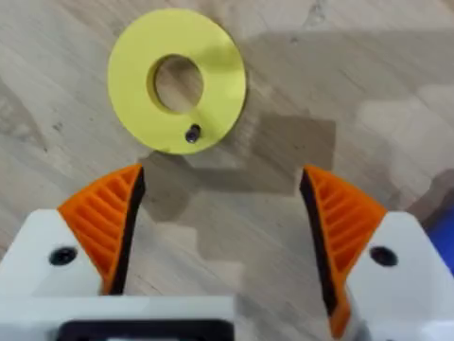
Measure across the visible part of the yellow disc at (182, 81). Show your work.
Real size ≈ 9.1 cm
Edges: (107, 81), (246, 81)
Size in the image = 246 - 107 = 139 px
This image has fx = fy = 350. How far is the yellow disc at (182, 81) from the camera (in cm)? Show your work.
Depth = focal length · real size / size in the image = 350 · 9.1 / 139 = 22.9 cm
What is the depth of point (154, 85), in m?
0.24
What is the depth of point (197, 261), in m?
0.27
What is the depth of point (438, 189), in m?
0.23
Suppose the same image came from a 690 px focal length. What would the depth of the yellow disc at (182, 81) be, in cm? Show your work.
Depth = focal length · real size / size in the image = 690 · 9.1 / 139 = 45.2 cm
